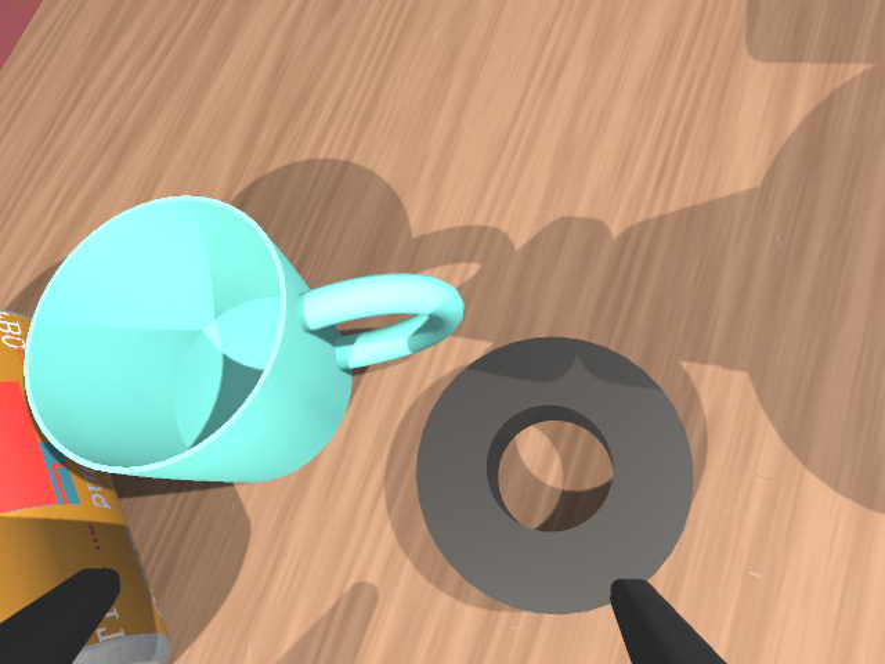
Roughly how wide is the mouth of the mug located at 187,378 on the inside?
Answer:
7 cm
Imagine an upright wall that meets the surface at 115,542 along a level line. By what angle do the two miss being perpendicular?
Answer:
85 degrees
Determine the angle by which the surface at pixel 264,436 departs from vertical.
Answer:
5 degrees
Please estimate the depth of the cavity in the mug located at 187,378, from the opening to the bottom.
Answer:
6 cm
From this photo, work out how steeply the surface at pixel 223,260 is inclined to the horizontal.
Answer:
84 degrees
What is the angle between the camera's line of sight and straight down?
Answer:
24 degrees
